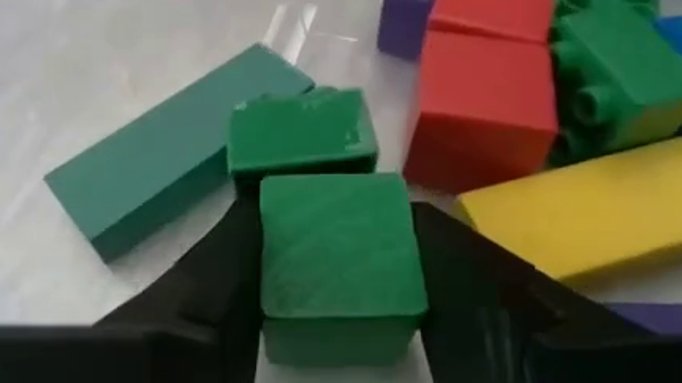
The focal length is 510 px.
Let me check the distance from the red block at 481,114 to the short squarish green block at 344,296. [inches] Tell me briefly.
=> About 2.2 inches, straight-line.
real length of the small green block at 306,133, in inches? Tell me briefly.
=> Roughly 1.2 inches at its longest.
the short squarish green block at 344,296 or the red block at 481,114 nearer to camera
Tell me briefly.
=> Going with the short squarish green block.
